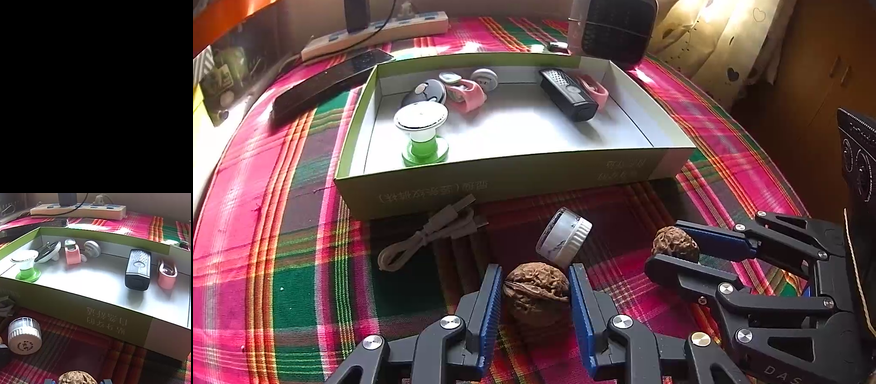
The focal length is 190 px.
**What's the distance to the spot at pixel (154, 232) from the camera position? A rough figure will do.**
396 mm

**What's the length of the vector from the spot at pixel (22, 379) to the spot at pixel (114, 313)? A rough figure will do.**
86 mm

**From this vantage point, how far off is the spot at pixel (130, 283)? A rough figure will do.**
207 mm

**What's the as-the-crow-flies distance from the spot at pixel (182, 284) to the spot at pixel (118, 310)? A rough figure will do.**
129 mm

